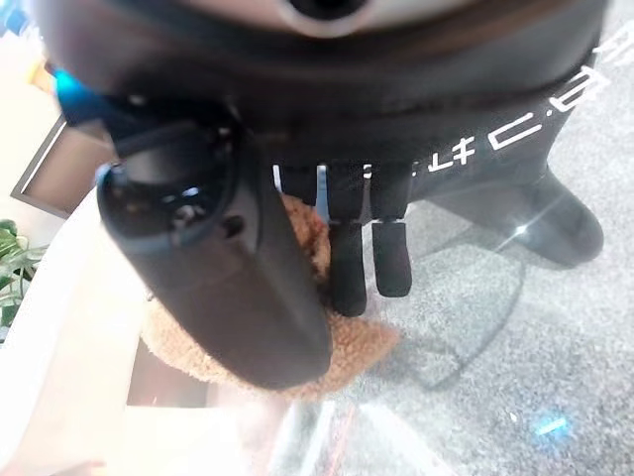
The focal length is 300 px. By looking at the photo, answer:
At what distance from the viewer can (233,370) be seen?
0.244 ft

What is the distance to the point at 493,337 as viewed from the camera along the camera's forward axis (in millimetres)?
438

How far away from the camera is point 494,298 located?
454mm

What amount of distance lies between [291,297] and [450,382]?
471 mm

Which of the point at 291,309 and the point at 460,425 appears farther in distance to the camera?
the point at 460,425

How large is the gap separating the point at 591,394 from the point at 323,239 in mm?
460

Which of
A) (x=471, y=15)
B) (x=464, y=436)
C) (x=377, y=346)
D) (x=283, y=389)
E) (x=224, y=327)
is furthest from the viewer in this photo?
(x=464, y=436)

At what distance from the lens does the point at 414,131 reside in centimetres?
5.8

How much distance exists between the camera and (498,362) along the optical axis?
1.395ft

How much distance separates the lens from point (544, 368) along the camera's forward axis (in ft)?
1.31

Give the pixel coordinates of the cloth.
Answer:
(342, 346)

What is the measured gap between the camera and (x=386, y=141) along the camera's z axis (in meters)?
0.06

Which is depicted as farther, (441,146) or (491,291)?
(491,291)

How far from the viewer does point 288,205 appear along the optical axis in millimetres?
102

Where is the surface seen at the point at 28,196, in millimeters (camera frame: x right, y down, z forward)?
(-1225, -221, 1233)

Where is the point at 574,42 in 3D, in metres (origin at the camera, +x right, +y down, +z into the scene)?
(0.042, -0.034, 0.048)

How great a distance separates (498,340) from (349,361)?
0.42 metres
